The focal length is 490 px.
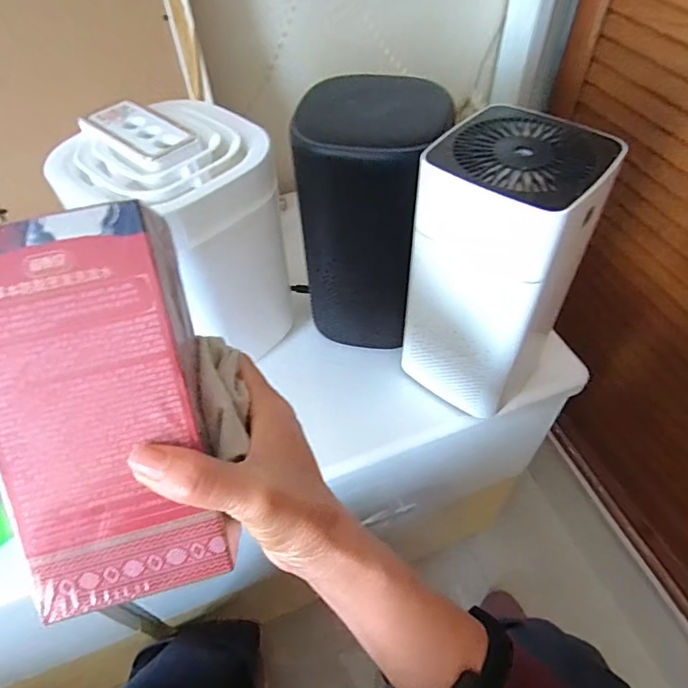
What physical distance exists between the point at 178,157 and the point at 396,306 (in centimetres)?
19.9

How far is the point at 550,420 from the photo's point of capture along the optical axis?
0.52 m

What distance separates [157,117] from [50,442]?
26.3 cm

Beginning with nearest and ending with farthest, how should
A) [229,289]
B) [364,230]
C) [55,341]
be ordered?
[55,341], [364,230], [229,289]

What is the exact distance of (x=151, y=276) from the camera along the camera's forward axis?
214 millimetres

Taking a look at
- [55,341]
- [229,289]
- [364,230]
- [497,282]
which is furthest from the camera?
[229,289]

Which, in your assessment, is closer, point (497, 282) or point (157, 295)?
point (157, 295)

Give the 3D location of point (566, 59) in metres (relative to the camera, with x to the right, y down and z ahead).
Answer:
(0.279, -0.357, 0.619)

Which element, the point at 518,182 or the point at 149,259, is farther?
the point at 518,182

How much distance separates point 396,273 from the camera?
0.38 m

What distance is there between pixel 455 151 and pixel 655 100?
0.38 meters

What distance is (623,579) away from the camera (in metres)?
0.76

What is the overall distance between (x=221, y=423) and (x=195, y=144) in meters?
0.22

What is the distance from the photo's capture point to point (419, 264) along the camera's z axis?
1.182ft

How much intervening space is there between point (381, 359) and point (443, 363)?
83 mm

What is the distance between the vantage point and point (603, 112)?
59.1cm

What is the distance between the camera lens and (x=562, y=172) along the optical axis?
0.29m

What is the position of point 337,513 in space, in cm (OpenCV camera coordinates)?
(-0.3, 8.5, 24.6)

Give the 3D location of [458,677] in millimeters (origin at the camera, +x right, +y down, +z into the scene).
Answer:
(55, 160, 236)

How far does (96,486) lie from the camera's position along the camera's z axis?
0.22m

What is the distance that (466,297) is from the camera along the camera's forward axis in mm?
347

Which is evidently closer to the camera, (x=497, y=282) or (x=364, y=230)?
(x=497, y=282)

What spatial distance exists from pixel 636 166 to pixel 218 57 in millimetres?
482
